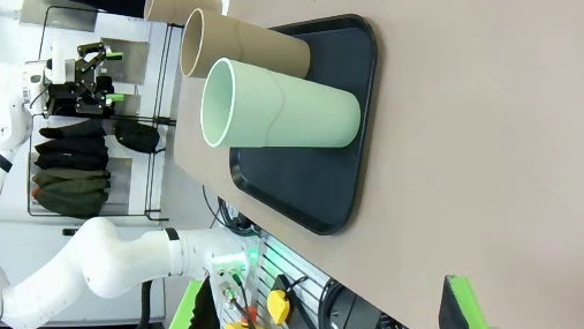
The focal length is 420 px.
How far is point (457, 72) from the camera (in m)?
0.36
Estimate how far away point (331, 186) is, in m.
0.50
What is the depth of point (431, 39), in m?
0.38
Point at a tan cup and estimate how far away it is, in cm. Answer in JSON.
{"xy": [212, 36], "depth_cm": 45.8}
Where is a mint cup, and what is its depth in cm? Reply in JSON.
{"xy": [255, 106], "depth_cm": 37.7}
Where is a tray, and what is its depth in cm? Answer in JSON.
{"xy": [309, 184], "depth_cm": 54.5}
